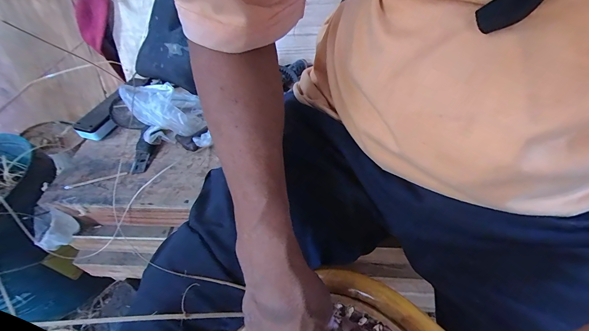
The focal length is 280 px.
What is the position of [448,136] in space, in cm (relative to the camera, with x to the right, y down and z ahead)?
(10.6, -2.0, 19.3)

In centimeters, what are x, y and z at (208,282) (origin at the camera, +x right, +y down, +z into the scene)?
(-8.6, 11.7, 28.0)

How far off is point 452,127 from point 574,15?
7.8cm

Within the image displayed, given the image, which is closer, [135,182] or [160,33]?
[135,182]

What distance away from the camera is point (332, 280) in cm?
29.7

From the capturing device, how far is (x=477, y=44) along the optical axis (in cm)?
17.1

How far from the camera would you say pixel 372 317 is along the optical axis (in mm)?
277

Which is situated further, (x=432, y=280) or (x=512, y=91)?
(x=432, y=280)

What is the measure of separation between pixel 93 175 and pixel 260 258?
0.40 m

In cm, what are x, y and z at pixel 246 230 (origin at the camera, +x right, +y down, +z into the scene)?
(-3.7, 5.0, 21.7)

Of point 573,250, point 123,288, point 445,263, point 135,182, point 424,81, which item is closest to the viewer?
point 424,81

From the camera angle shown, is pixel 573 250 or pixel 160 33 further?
pixel 160 33

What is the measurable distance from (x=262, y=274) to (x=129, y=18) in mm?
729

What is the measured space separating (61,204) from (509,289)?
0.58 metres

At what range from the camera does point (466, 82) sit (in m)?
0.18

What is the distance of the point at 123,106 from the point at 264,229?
0.47 m

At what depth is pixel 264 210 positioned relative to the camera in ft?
0.69

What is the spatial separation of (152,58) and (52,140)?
1.760 feet

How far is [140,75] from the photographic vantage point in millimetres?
669

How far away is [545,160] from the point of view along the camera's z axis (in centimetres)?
16.8

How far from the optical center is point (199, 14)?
0.21 metres

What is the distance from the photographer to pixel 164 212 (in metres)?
0.42

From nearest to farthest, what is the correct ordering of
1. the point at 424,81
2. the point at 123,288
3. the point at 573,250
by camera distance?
1. the point at 424,81
2. the point at 573,250
3. the point at 123,288
